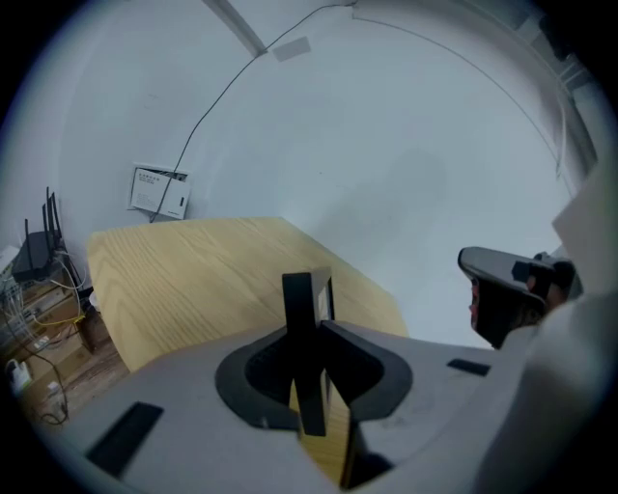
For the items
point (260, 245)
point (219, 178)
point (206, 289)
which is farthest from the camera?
point (219, 178)

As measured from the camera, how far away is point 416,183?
1.478 ft

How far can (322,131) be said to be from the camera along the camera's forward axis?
0.499 m

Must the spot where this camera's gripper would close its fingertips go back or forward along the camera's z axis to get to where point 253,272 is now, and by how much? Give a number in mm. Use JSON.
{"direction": "forward", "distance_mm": 127}

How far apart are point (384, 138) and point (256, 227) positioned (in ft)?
1.860

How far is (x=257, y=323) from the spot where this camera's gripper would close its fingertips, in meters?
0.099

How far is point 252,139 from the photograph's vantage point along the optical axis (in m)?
0.576

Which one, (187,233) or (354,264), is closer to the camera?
(187,233)

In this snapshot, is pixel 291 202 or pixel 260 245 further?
pixel 291 202

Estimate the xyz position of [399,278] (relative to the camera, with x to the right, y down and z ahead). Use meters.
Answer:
(0.363, 0.130, 0.539)

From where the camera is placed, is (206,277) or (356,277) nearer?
(206,277)

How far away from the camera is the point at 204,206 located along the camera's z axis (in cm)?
72.9

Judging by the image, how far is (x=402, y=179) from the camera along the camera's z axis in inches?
18.25

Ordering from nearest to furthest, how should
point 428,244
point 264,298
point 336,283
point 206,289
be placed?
point 206,289, point 264,298, point 336,283, point 428,244

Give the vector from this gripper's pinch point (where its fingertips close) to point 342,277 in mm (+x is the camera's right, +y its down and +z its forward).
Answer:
(87, 39, 320)

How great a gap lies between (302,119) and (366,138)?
28.2 centimetres

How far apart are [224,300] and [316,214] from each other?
48.1 centimetres

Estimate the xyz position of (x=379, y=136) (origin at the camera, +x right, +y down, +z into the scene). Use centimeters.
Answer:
(26.0, -42.4, 44.9)

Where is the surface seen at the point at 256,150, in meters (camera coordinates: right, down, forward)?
(-0.254, -0.454, 0.584)

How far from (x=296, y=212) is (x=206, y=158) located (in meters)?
0.613

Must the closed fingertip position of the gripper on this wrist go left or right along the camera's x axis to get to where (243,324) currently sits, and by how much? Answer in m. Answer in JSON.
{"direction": "left", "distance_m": 0.086}

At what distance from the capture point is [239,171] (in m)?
0.627

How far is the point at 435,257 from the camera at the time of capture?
479 mm

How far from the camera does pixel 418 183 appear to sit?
1.471 ft

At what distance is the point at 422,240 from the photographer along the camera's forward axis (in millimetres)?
485

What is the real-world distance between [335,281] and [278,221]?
316 mm

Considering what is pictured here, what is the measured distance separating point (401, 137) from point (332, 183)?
33.2 centimetres
